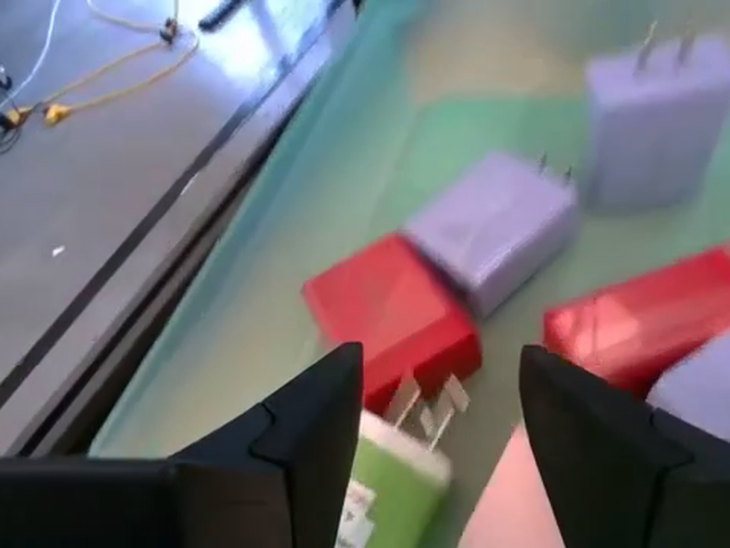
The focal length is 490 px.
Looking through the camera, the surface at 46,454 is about 0.189m away.
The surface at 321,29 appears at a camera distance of 2.129m.
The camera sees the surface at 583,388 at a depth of 0.079m.
